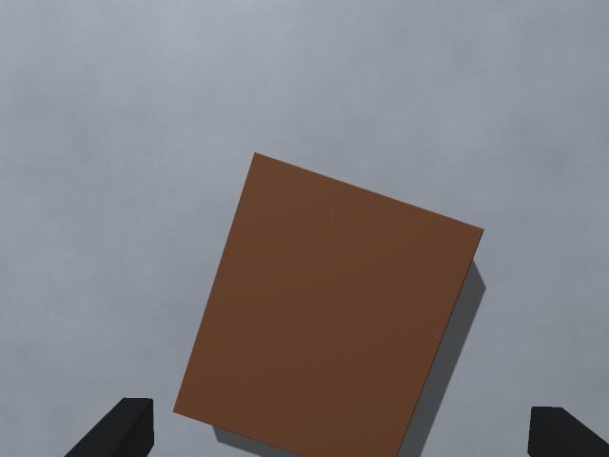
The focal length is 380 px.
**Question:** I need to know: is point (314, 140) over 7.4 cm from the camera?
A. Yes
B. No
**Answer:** A

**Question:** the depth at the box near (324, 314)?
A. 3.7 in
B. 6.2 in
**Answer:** B

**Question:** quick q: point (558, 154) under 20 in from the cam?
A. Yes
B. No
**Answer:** A

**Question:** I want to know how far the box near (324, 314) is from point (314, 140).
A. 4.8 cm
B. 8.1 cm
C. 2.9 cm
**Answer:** B

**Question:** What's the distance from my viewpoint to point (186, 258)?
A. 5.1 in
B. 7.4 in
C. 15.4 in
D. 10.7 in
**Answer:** B

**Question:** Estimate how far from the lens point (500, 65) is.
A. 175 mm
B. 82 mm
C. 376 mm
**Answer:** A

